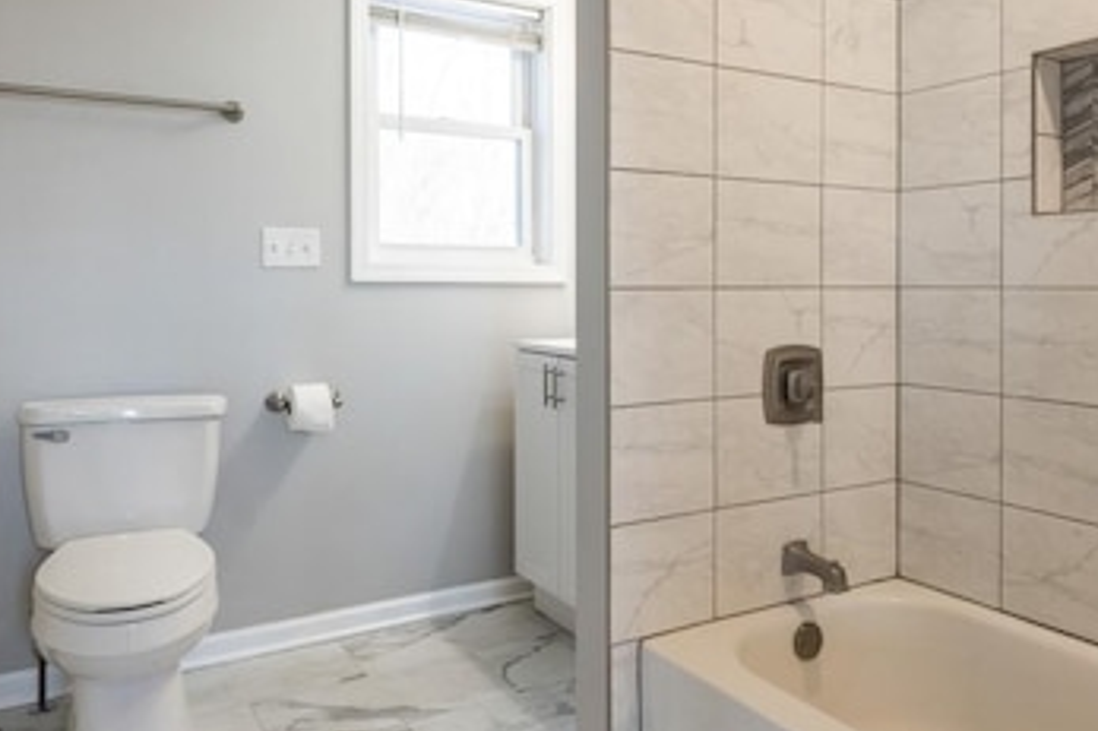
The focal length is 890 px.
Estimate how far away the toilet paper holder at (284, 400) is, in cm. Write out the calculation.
Edge pixels: (262, 402), (343, 399)
Physical span ≈ 23.0 cm
Span in pixels = √((343 − 262)² + (402 − 399)²) = 81 px
Depth = focal length × physical span / span in pixels = 890 × 23.0 / 81 = 252.7 cm
